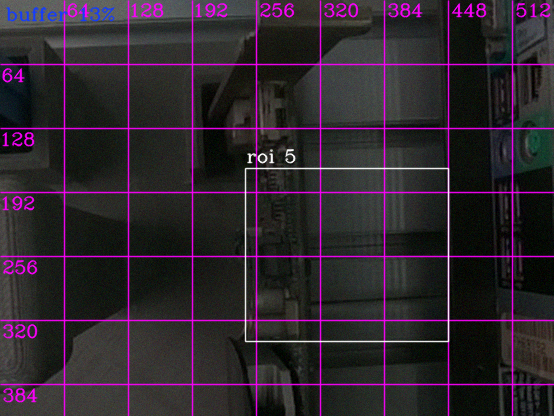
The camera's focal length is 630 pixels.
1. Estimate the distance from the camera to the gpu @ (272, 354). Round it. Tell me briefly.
Around 15 centimeters.
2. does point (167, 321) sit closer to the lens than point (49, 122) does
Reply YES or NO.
NO.
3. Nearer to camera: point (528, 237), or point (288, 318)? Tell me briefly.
It looks like point (288, 318) is nearer.
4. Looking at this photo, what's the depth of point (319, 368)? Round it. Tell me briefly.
It's roughly 23 centimeters from the lens.
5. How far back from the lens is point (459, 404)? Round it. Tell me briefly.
21 centimeters or so.
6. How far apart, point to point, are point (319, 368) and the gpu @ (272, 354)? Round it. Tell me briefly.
Straight line: 8 centimeters.
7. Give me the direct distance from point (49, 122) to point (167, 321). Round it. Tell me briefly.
Around 8 centimeters, point to point.
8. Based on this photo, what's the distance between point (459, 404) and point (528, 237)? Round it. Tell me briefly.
Looks like 6 centimeters.
